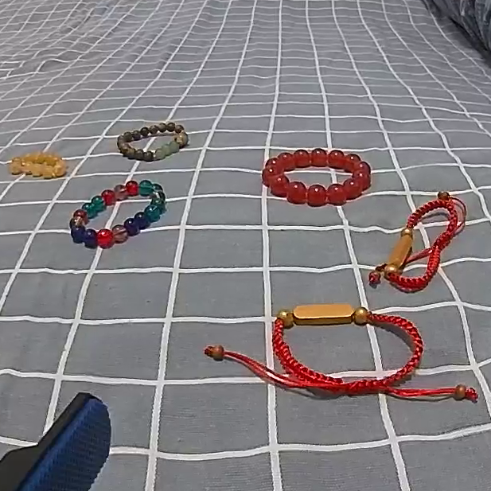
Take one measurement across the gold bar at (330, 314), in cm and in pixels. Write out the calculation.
True span ~ 3.0 cm
Endpoints: (292, 314), (353, 314)
Span in the image = 353 - 292 = 61 px
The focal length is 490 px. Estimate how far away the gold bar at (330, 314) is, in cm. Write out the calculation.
Depth = focal length * true span / span in the image = 490 * 3.0 / 61 = 24.1 cm
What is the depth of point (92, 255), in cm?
26.7
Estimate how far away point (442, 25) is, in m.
0.83
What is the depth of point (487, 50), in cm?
72.6
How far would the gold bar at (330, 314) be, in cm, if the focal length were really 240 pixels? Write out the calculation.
Depth = focal length * true span / span in the image = 240 * 3.0 / 61 = 11.8 cm
